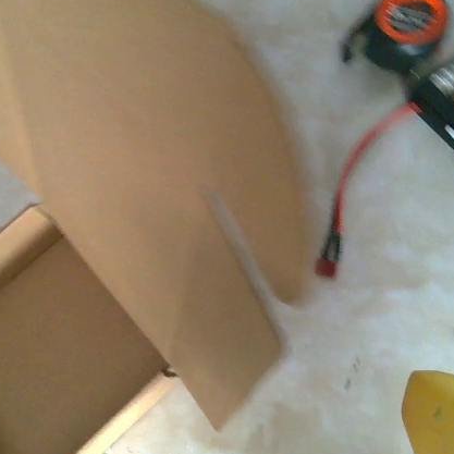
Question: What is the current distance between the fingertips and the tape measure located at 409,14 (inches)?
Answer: 12.7 inches

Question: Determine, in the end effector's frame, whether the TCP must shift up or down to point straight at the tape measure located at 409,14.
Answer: up

